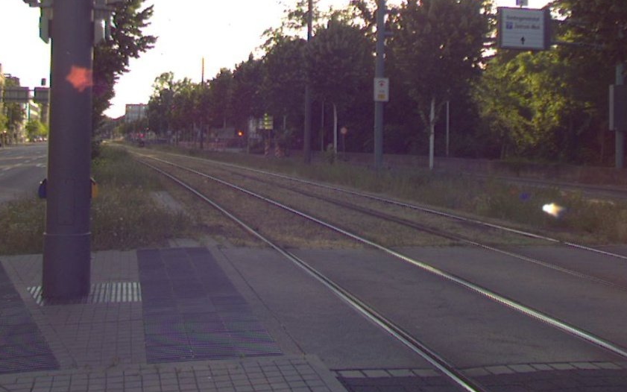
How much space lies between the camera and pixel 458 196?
20.5 meters

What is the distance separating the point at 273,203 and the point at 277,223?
14.9ft

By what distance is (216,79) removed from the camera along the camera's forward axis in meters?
62.5

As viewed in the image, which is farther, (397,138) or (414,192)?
(397,138)

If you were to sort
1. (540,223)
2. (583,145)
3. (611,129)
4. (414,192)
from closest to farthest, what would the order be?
(540,223) < (414,192) < (611,129) < (583,145)

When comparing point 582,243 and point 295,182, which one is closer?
point 582,243

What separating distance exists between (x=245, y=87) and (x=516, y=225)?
129 feet

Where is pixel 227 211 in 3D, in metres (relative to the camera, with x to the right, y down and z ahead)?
(-1.84, 0.31, 15.75)

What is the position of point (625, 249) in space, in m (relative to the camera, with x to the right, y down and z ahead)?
(4.37, 0.69, 11.11)

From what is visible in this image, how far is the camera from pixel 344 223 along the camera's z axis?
13.7 meters

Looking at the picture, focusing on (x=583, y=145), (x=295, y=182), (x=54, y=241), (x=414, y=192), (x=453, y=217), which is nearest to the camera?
(x=54, y=241)

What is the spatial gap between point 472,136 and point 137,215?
42.6m

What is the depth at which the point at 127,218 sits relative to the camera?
34.1ft

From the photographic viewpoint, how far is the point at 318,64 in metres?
33.4

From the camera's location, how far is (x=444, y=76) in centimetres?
2419

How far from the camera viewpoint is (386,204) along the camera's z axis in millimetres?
18437

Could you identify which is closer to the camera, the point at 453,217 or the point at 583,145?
the point at 453,217

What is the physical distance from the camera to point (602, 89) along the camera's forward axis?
35.8 metres

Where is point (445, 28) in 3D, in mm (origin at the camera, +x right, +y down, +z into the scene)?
(4285, -5364, 24515)

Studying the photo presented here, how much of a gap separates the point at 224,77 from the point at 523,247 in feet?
177

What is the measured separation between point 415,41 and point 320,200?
733 cm

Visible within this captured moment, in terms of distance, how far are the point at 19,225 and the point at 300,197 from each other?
10.4 m

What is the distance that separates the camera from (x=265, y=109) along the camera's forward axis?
143ft
